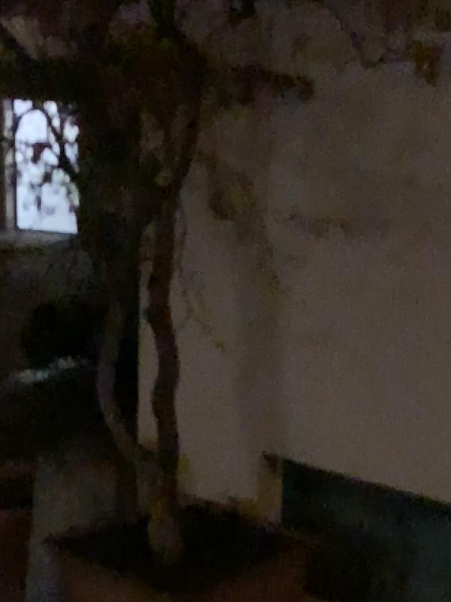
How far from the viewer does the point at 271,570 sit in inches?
112

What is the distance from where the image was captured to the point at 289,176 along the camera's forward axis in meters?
3.14

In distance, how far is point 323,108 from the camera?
3056 millimetres

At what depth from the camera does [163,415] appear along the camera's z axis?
328 cm

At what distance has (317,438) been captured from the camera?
3200 mm

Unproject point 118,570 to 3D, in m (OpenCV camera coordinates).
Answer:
(-0.25, 0.63, 2.77)

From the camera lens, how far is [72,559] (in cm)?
286

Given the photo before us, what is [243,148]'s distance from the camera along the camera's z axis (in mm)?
3161

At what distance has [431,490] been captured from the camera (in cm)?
295

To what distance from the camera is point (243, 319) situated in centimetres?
324
